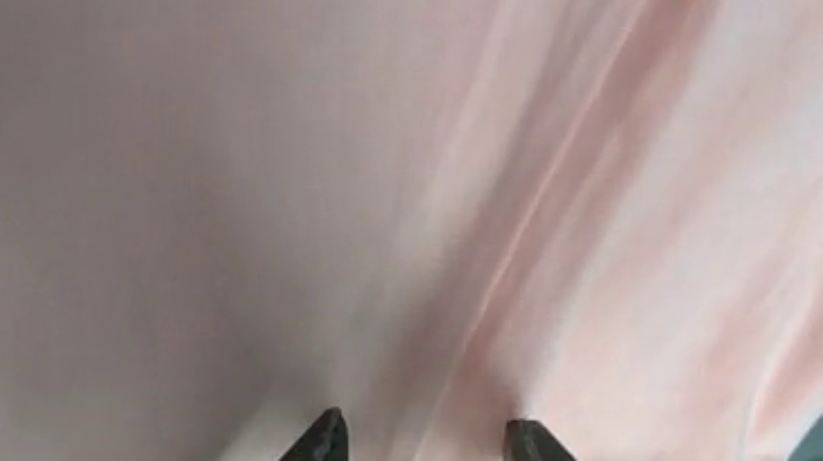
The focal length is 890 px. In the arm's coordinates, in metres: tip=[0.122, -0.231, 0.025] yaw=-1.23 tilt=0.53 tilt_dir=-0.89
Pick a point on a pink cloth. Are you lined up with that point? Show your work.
Pink cloth: at (435, 105)
Where the gripper would land: (397, 388)
Error right in the image ~ 0.008 m
Error up in the image ~ 0.052 m
Image right, in the arm's axes = (cos(yaw), sin(yaw)) = (cos(-1.23), sin(-1.23)) = (0.334, -0.942)
Image up, in the arm's axes = (-sin(yaw), cos(yaw)) = (0.942, 0.334)
Move = error right * image right + error up * image up = 0.008 * (0.334, -0.942) + 0.052 * (0.942, 0.334) = (0.052, 0.010) m
Goal = tip + move = (0.122, -0.231) + (0.052, 0.010) = (0.174, -0.221) m
Length of the move = sqrt(0.052**2 + 0.010**2) = 0.053 m
Lined up (within 0.02 m)? 0.053 >= 0.02, so no
